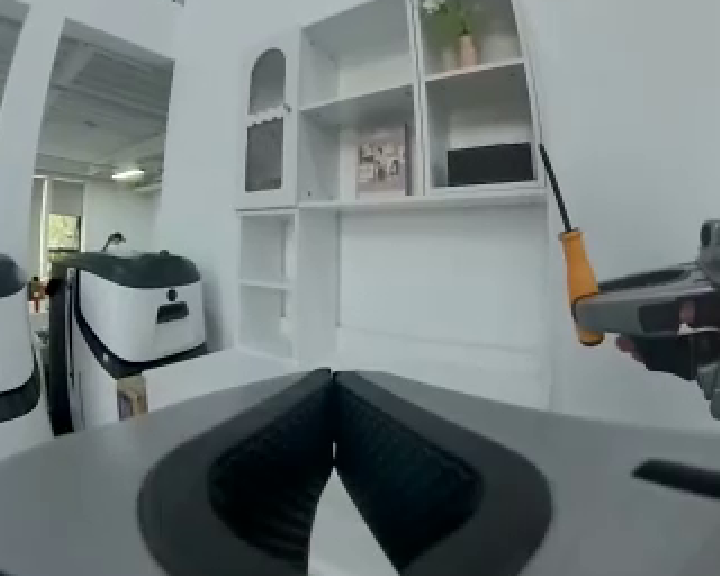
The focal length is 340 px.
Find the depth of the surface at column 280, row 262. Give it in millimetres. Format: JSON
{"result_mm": 1324}
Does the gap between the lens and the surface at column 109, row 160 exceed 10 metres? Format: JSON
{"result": false}
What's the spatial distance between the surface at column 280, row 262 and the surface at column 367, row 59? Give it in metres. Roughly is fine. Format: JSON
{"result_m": 0.86}
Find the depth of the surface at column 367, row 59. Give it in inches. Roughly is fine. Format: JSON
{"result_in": 42}
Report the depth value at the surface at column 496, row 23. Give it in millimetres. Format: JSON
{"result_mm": 795}
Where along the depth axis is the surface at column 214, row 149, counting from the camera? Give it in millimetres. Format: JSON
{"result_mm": 1509}
